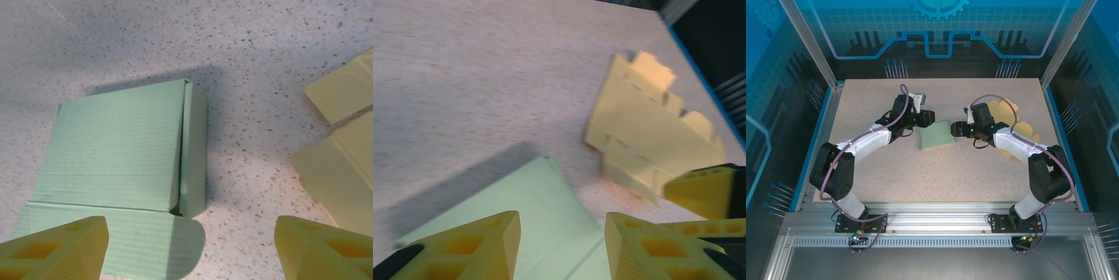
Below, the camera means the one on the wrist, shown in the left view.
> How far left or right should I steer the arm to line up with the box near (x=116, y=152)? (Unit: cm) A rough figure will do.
Left: 6 cm
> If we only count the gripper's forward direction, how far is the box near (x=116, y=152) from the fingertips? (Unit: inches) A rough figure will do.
~4 in
